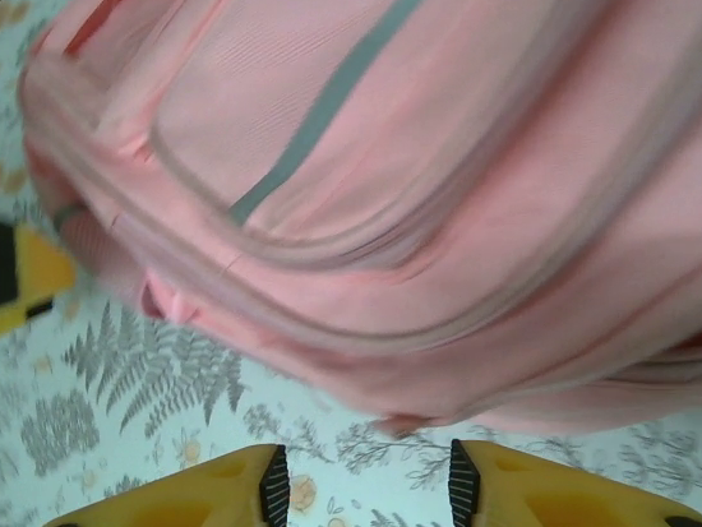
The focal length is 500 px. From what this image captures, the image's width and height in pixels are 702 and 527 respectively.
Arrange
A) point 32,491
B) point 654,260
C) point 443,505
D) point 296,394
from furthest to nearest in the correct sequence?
point 32,491
point 296,394
point 443,505
point 654,260

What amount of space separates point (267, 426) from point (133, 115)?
0.555ft

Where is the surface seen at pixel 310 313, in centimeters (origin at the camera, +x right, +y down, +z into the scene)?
(-1.4, 1.7, 17.3)

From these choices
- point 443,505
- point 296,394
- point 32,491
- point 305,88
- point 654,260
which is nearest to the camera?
point 654,260

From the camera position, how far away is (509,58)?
0.131 metres

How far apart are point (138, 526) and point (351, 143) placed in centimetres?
11.5

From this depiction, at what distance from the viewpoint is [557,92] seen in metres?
0.133

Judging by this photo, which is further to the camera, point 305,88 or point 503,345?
point 305,88

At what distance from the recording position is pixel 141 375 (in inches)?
12.36

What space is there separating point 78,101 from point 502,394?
0.263m

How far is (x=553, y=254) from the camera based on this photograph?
135mm

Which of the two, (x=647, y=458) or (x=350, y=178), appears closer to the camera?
(x=350, y=178)

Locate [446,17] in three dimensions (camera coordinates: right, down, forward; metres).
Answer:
(0.028, -0.073, 0.148)

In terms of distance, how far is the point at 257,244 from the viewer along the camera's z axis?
158 millimetres

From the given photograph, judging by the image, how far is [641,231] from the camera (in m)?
0.131

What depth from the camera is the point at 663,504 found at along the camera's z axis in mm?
64

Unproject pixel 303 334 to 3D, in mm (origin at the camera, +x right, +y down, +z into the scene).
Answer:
(-17, 25, 175)

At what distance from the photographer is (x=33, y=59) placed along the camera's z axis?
312 millimetres

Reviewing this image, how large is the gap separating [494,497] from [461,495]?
2.1cm

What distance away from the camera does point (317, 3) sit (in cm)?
18.3

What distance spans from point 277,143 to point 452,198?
6.5 centimetres

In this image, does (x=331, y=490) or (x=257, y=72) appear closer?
(x=257, y=72)

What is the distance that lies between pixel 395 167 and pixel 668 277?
0.258 ft
